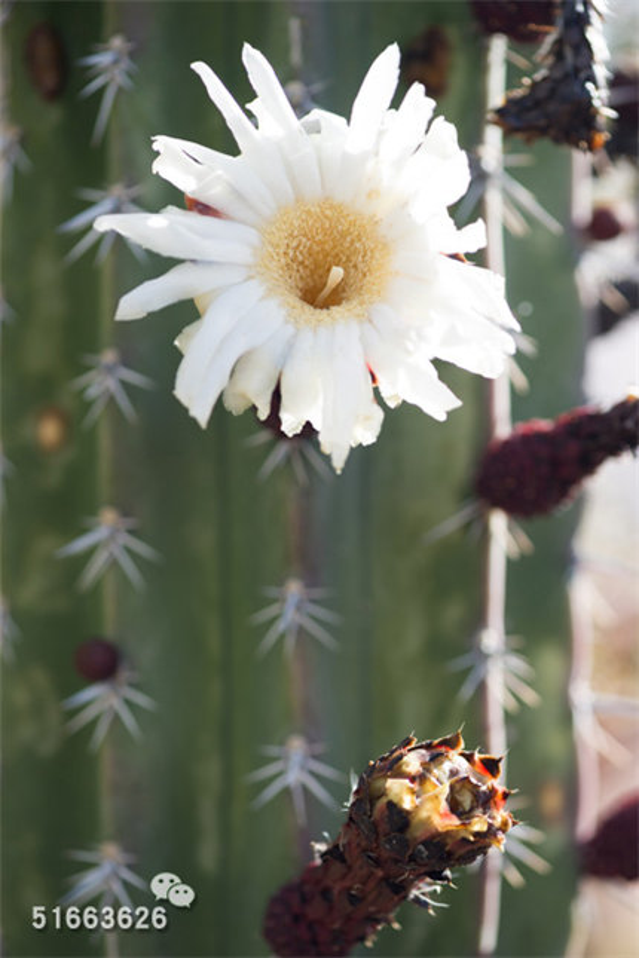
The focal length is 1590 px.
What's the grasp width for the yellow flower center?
2.3 centimeters
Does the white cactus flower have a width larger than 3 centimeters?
yes
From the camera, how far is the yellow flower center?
28.5 centimeters
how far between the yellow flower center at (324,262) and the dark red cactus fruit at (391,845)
10.4 centimeters
